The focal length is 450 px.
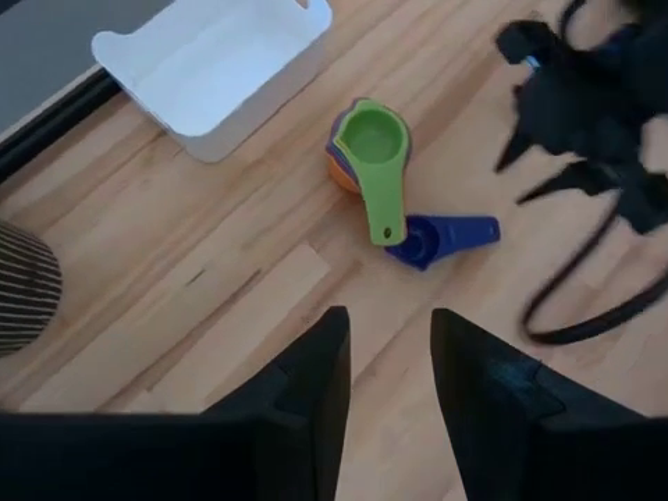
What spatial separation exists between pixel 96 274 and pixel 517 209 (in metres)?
0.442

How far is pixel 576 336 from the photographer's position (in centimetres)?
46.8

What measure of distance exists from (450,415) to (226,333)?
1.246 ft

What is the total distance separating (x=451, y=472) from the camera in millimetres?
430

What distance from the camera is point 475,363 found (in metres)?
0.076

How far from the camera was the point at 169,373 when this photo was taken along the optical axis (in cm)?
43.1

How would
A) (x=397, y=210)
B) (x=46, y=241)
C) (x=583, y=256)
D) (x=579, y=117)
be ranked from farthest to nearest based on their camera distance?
(x=583, y=256)
(x=46, y=241)
(x=397, y=210)
(x=579, y=117)

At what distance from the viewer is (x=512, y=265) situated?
480mm

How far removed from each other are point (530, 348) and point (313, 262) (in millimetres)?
245

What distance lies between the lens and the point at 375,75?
51.7 centimetres

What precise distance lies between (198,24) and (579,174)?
418 mm

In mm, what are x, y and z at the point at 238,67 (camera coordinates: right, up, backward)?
(-104, 201, -501)

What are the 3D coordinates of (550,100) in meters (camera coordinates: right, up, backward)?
(0.135, 0.093, -0.273)

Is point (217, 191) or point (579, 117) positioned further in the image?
point (217, 191)

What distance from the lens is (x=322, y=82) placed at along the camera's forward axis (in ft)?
1.675

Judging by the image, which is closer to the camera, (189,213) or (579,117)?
(579,117)

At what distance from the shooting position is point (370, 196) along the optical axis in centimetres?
41.6
